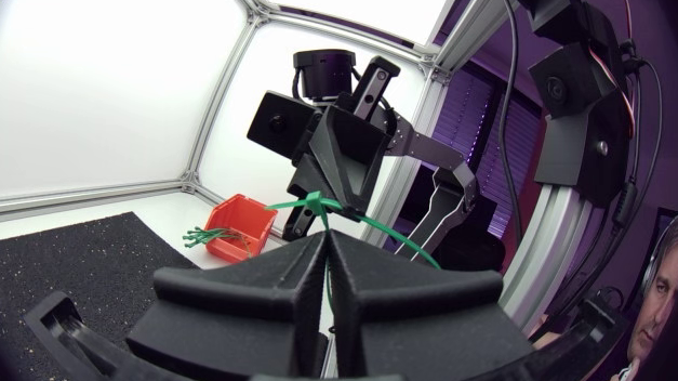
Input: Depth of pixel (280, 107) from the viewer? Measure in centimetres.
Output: roughly 18.3 centimetres
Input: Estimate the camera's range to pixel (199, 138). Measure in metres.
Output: roughly 0.819 metres
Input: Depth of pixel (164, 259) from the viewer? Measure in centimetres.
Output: roughly 42.3 centimetres
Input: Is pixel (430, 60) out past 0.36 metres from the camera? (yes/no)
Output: yes
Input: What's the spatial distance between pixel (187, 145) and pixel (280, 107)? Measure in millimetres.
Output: roughly 817 millimetres
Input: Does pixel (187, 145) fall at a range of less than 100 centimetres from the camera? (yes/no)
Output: yes
